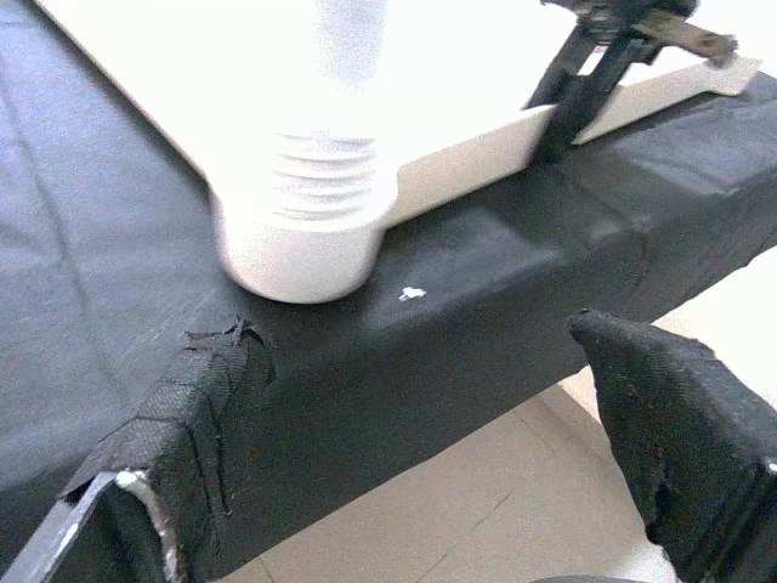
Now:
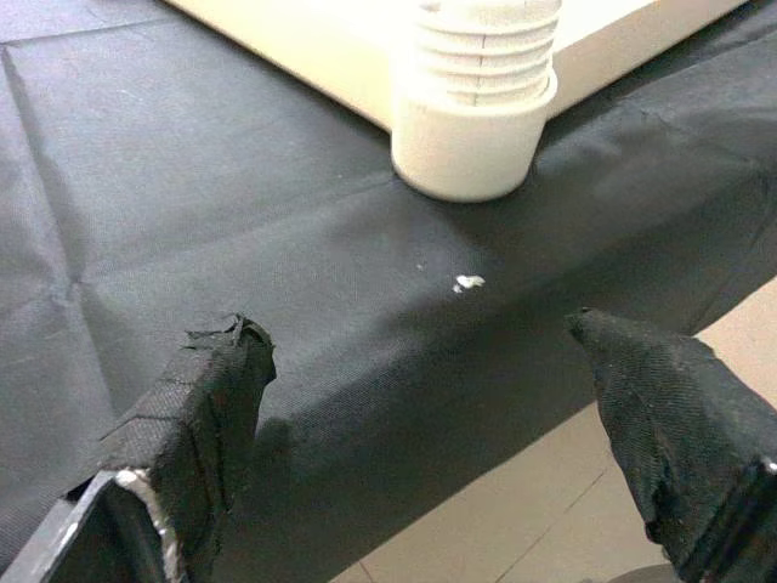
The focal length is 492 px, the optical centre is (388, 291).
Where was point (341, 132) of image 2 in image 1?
hidden
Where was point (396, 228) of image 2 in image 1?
hidden
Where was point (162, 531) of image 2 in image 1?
on the gripper
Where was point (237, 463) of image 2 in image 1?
on the gripper
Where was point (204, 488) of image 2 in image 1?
on the gripper
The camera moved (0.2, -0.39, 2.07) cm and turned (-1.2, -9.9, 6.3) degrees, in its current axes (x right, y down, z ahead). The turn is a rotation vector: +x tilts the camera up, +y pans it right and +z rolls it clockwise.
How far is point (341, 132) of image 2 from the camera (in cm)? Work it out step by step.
In image 1: hidden, so can't triangulate
Estimated depth ≈ 22.5 cm
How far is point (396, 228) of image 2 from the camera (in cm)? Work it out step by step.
In image 1: hidden, so can't triangulate
Estimated depth ≈ 18.4 cm
